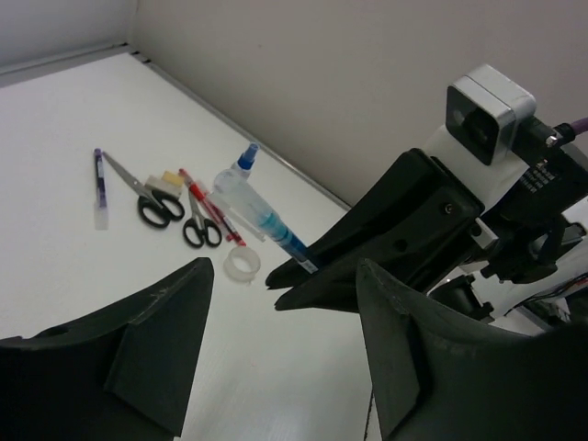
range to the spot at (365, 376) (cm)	53.2
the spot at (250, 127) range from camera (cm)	85.0
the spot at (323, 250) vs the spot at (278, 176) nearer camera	spot at (323, 250)
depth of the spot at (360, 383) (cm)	51.9
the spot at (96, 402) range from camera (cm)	6.6
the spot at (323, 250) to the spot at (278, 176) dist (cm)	52.0
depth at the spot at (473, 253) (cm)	21.9
